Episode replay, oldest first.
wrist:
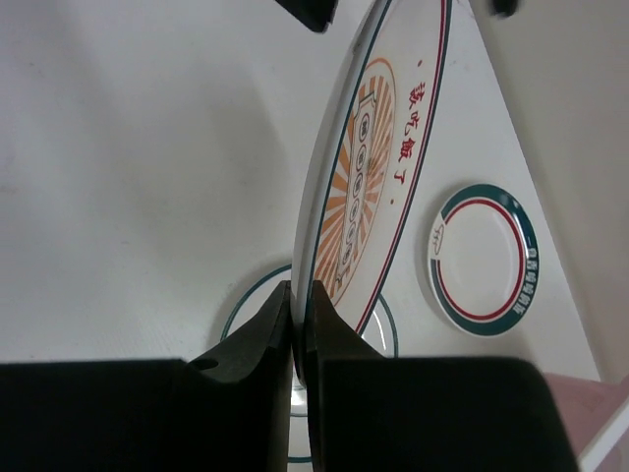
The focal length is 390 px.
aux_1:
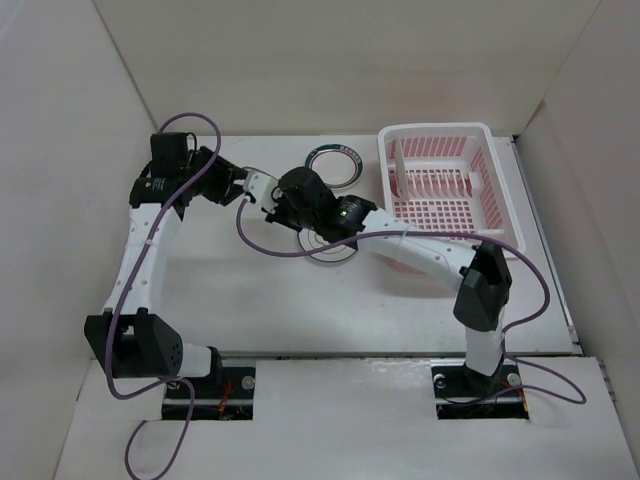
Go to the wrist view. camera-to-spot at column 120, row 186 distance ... 30.6 cm
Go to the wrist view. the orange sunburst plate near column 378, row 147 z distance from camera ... 16.9 cm
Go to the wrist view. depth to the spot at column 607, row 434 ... 31.1 cm
